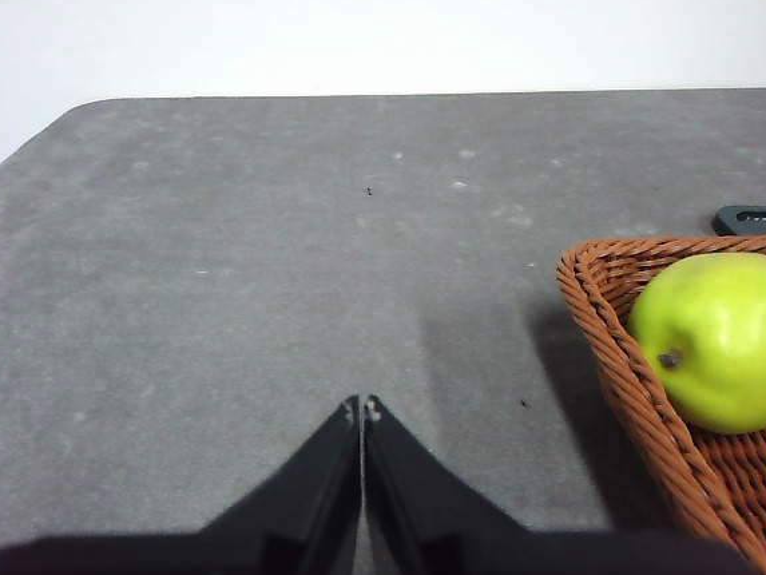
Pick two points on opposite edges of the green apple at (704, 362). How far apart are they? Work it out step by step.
Actual size ≈ 7.2 cm
Edge pixels: (704, 254), (704, 427)
Size in the image = 427 - 254 = 173 px
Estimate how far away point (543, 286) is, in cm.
38.6
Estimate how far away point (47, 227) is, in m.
0.466
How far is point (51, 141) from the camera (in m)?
0.627
